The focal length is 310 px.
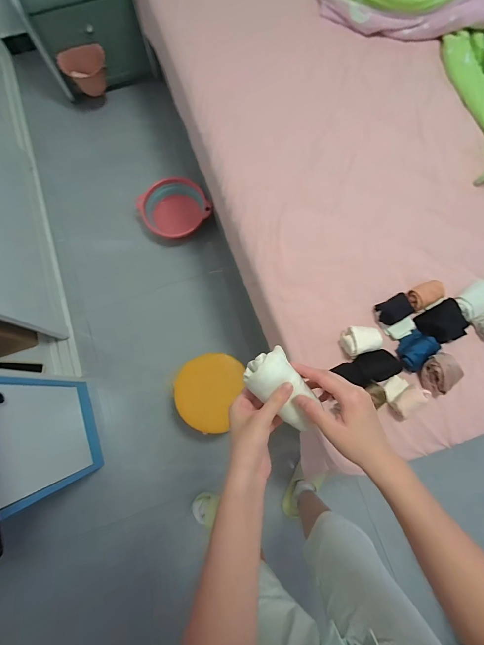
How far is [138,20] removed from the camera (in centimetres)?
129.1

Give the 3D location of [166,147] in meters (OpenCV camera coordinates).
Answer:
(-0.381, -0.883, 1.577)

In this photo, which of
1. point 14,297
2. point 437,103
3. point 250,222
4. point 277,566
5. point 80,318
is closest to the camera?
point 250,222

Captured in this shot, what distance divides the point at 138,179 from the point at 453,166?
133.7 cm

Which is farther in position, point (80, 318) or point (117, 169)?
point (117, 169)

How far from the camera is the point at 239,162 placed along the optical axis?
796 millimetres

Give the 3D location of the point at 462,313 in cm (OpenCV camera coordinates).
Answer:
(48.5, -2.0, 68.7)

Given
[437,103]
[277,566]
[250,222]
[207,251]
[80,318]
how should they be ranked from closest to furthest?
[250,222]
[437,103]
[277,566]
[80,318]
[207,251]

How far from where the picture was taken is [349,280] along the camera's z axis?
737 mm

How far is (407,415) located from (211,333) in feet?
3.31

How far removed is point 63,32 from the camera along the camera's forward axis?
4.046 ft

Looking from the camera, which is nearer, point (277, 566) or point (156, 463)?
point (277, 566)

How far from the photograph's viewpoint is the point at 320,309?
28.55 inches

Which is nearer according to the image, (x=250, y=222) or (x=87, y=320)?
(x=250, y=222)

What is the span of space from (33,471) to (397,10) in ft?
5.24

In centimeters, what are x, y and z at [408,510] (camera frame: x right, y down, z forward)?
(17.1, 19.2, 31.9)

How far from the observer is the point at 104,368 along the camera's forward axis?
1.33m

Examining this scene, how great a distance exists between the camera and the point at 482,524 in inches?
50.51

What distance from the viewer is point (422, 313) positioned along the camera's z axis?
71.1cm

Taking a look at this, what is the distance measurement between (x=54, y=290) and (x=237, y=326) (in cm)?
81.4

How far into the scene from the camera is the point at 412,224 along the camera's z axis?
77.0 centimetres

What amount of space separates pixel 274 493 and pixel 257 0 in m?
1.65

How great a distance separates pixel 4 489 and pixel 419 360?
98.5cm
